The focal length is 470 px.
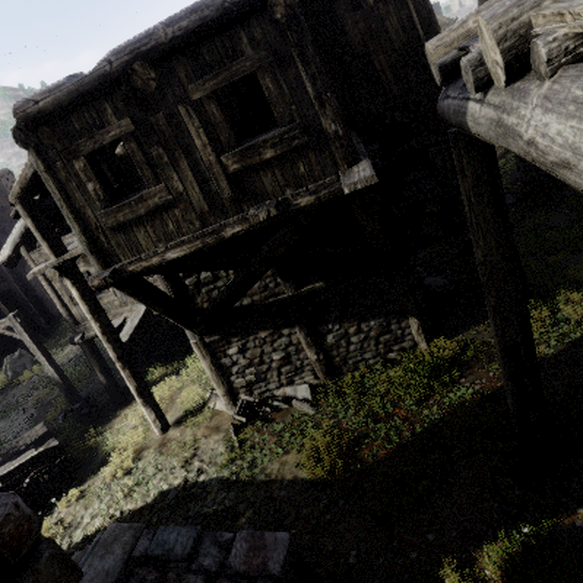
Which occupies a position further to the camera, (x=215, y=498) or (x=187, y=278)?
(x=187, y=278)

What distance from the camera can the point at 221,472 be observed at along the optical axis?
33.4ft

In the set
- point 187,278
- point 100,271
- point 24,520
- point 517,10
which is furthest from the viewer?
point 187,278

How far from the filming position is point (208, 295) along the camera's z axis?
10693 mm

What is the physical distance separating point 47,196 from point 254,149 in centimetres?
716

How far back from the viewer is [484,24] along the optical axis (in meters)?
2.71

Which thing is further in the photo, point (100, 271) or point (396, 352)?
point (396, 352)

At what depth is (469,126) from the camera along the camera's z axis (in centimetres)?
369

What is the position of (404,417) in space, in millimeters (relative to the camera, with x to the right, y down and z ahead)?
(2111, 2374, 9278)

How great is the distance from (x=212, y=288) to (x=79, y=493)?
6320mm

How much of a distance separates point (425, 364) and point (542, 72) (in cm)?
781

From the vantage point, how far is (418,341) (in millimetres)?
10982

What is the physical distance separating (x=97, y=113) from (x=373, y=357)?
7827 mm

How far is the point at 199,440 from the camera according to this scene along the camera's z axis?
1169 centimetres

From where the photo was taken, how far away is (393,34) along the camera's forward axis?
27.3 ft

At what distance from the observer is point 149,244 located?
7835 millimetres

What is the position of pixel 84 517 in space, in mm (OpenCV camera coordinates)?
(-4813, 5187, 10886)

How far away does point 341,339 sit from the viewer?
1104cm

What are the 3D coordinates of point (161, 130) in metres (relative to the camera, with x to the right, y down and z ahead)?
(-2.03, -2.50, 6.98)

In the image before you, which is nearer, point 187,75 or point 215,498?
point 187,75

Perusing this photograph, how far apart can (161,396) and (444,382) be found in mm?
8842

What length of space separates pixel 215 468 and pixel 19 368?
1723 centimetres

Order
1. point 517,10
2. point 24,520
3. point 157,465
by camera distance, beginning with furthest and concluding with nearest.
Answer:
point 157,465 → point 24,520 → point 517,10
